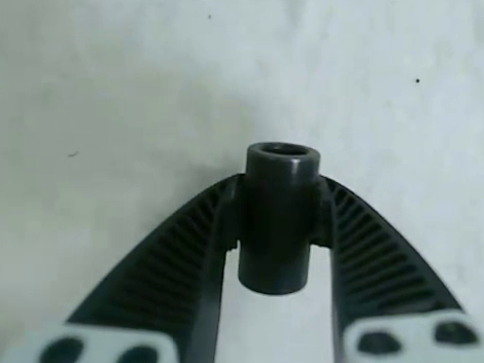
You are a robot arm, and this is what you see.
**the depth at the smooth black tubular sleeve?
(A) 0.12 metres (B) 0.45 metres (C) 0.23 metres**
(A) 0.12 metres

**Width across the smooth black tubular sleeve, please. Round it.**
0.02 metres

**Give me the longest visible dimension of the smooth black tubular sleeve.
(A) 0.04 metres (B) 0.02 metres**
(A) 0.04 metres

